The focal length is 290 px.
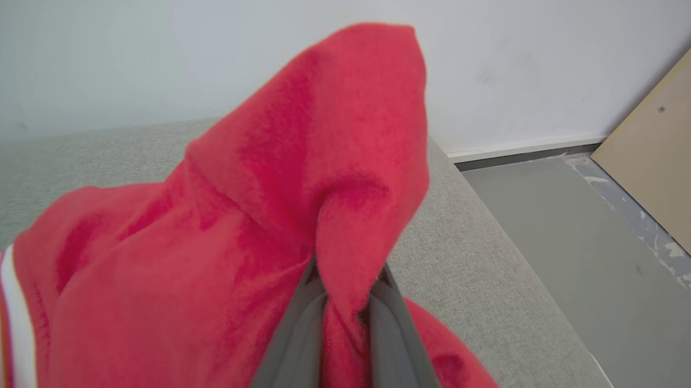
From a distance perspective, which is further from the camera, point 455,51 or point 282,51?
point 455,51

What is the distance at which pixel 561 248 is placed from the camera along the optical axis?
65.2 centimetres

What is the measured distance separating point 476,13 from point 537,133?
436 millimetres

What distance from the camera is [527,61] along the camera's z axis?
544 millimetres

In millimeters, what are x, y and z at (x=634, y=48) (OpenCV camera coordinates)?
(621, -315, 585)

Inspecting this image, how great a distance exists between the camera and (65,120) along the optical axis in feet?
1.31

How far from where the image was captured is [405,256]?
0.703ft

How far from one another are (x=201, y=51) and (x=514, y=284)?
44.6 cm

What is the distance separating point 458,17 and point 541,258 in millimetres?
528

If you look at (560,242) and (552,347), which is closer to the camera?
(552,347)

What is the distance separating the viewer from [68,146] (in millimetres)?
256

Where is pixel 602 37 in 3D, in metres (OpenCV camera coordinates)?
(0.505, -0.308, 0.540)

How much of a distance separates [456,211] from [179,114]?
0.42 m

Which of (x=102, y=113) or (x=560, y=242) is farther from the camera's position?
(x=560, y=242)

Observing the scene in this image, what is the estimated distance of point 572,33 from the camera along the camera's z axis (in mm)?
517

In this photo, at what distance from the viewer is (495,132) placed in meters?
0.69

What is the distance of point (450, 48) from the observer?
0.48 meters
